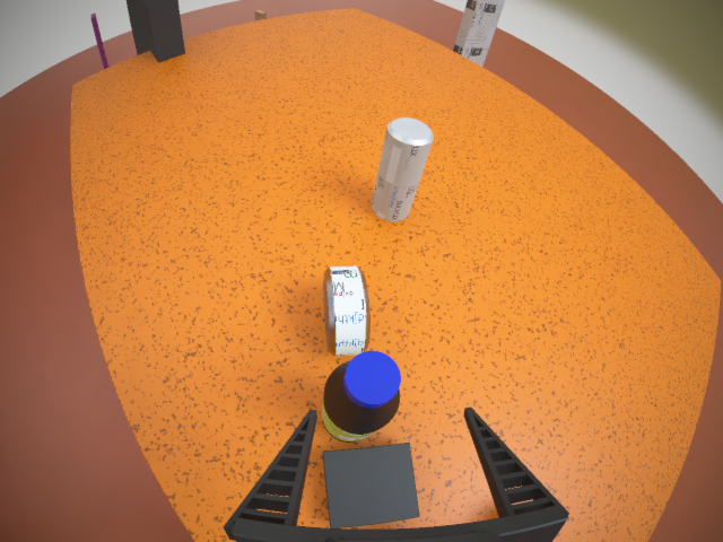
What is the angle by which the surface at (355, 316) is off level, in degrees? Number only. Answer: 33
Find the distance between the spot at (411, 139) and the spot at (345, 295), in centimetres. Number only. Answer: 17.9
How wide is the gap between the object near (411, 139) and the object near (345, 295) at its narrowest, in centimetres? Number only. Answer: 11.8
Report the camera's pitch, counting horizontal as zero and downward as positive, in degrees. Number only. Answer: 57
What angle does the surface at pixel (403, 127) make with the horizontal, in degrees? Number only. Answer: 0
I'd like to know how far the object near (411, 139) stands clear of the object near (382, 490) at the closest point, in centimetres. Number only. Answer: 27.3
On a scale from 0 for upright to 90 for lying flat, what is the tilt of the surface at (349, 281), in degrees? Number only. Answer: 78
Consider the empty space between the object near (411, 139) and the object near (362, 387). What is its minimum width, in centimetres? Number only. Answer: 22.5
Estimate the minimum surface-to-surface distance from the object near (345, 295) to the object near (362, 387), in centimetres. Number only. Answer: 2.7
